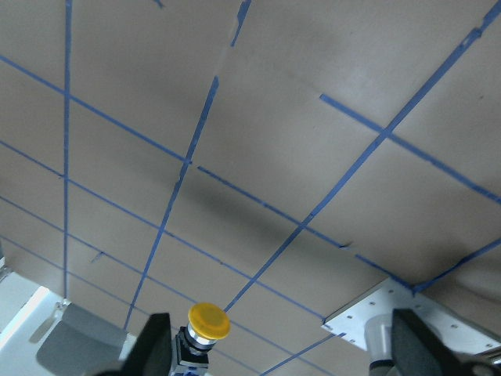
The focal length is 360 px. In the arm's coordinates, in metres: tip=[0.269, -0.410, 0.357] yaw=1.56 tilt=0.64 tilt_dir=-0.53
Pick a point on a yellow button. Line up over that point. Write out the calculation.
Yellow button: at (209, 321)
Going straight down, the gripper lands at: (365, 55)
Error right in the picture ≈ -0.122 m
Error up in the picture ≈ -0.259 m
Picture right, in the arm's axes = (cos(yaw), sin(yaw)) = (cos(1.56), sin(1.56)) = (0.011, 1.000)
Picture up, in the arm's axes = (-sin(yaw), cos(yaw)) = (-1.000, 0.011)
Move = error right · picture right + error up · picture up = -0.122 · (0.011, 1.000) + (-0.259) · (-1.000, 0.011) = (0.258, -0.125) m
New position = tip + move = (0.269, -0.410) + (0.258, -0.125) = (0.527, -0.535) m
Distance to move = √(0.258² + (-0.125)²) = 0.287 m
Already lined up (within 0.02 m)? 0.287 ≥ 0.02, so no
